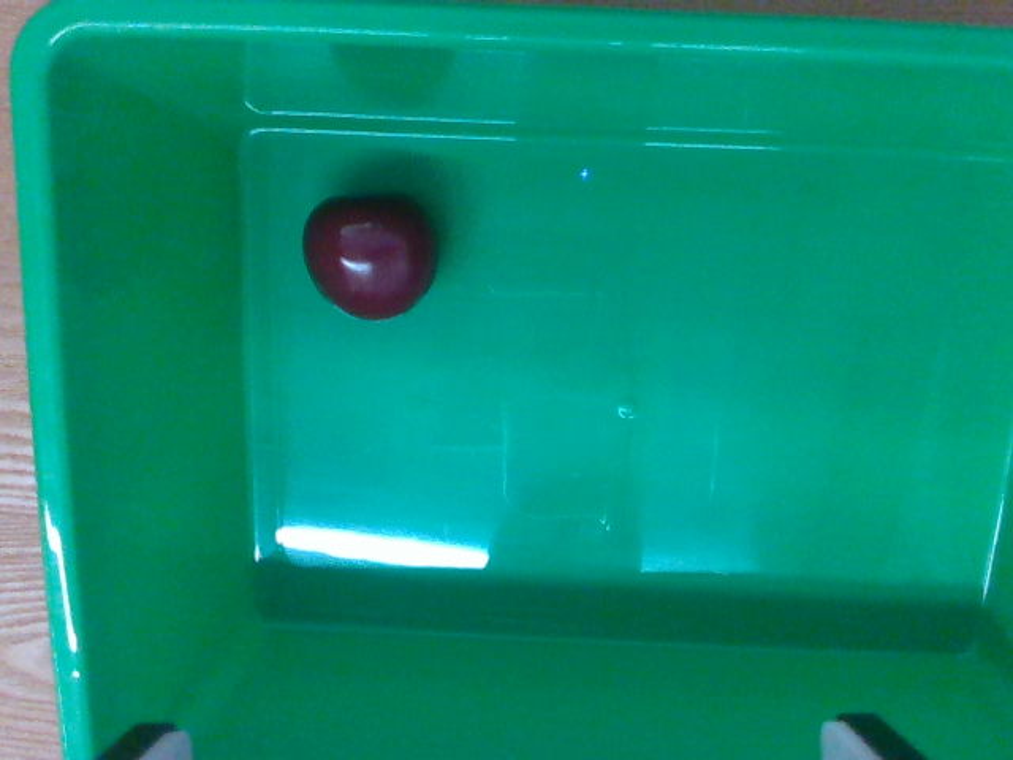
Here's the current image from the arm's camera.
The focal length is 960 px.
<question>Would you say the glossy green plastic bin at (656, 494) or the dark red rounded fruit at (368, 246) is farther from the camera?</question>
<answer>glossy green plastic bin</answer>
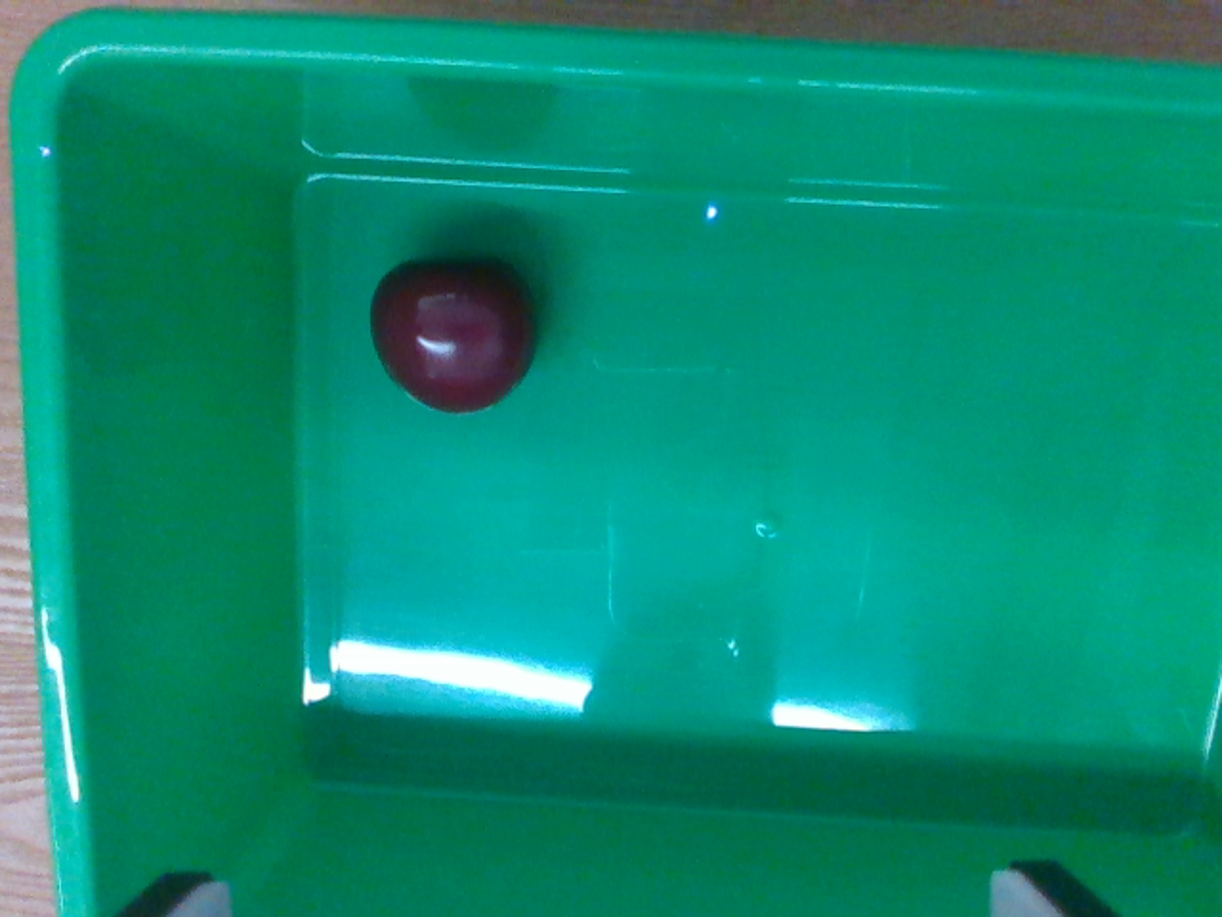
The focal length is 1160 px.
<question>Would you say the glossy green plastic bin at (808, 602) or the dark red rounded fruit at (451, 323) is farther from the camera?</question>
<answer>glossy green plastic bin</answer>
